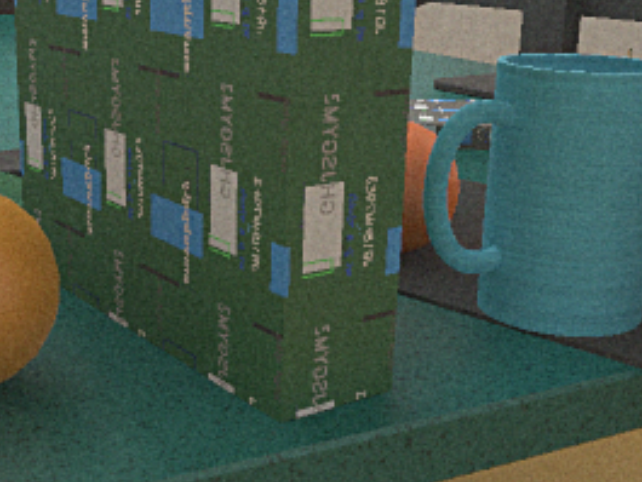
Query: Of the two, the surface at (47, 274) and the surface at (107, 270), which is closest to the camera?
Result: The surface at (47, 274).
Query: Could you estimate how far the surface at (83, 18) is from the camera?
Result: 448 millimeters.
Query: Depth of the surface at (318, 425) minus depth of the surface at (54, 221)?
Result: -123 millimeters.
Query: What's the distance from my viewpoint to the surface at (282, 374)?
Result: 371 millimeters.
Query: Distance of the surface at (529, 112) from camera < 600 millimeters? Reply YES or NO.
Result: YES.
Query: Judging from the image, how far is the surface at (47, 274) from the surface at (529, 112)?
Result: 205 millimeters.
